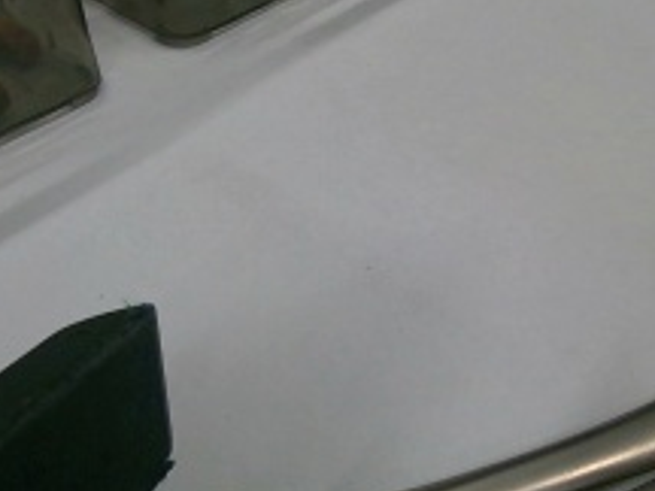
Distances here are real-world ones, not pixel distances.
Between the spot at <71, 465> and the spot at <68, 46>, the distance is 6.3 inches.
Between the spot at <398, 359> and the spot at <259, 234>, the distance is 2.0 inches.
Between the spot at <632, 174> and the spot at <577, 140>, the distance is 0.8 inches.
